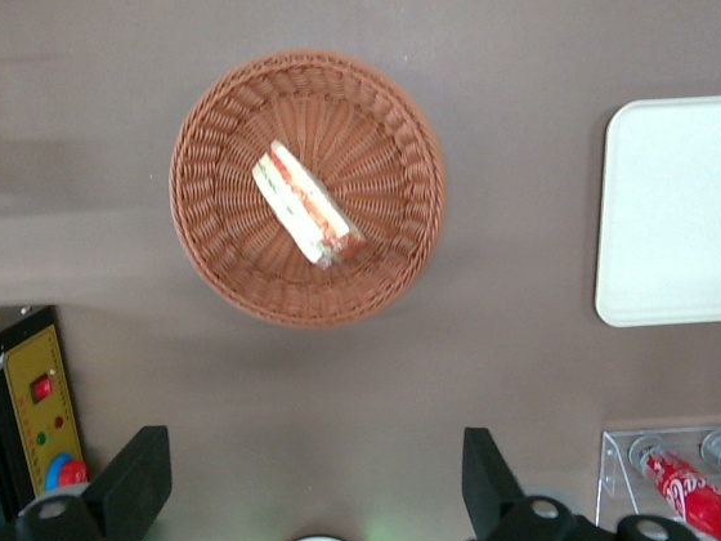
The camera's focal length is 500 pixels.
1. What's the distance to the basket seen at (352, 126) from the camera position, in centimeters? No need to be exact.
56
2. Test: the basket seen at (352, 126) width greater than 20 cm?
Yes
